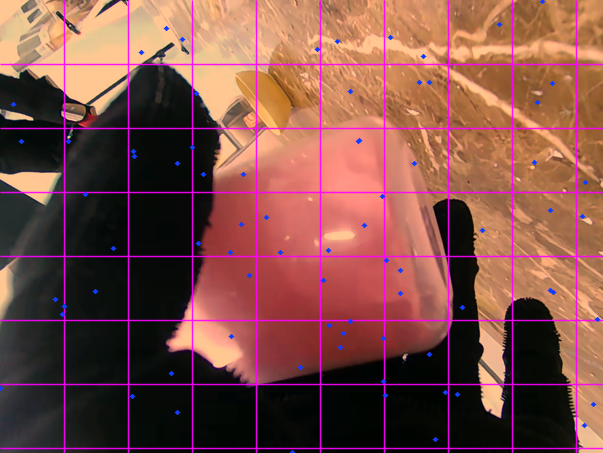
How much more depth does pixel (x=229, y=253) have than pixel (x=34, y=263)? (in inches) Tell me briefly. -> Around 1.3 inches, I think.
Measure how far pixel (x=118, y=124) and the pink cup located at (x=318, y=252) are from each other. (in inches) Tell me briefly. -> approx 1.9 inches
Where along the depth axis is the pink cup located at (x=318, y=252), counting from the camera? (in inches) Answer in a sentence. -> It's roughly 3.4 inches from the lens.
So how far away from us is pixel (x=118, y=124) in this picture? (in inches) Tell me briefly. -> 2.7 inches.
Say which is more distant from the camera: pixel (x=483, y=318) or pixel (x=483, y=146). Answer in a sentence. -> Pixel (x=483, y=318) is the more distant one.
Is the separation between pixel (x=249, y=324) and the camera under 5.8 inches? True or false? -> True.
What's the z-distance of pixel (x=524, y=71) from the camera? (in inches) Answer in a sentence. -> It's roughly 4.7 inches from the lens.
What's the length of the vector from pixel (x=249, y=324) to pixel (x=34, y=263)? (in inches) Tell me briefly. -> Just about 2.0 inches.
